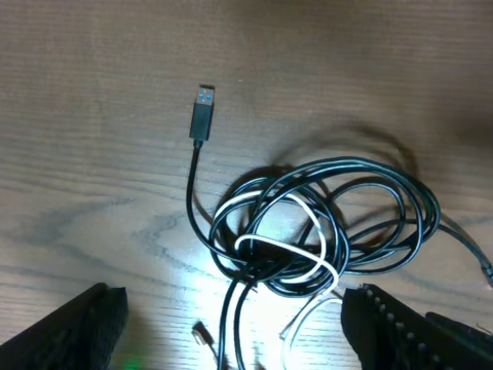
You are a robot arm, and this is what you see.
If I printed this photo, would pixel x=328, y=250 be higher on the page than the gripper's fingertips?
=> Yes.
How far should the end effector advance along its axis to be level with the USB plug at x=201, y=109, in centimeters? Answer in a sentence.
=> In the gripper's forward direction, the gap from the tips to the USB plug at x=201, y=109 measures 19 centimeters.
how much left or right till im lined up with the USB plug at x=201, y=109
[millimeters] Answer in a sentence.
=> The side-to-side move that centers the gripper on the USB plug at x=201, y=109 is 26 millimeters to the left.
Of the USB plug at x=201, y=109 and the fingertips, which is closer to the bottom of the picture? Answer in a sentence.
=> The fingertips are nearer the bottom of the picture than the USB plug at x=201, y=109.
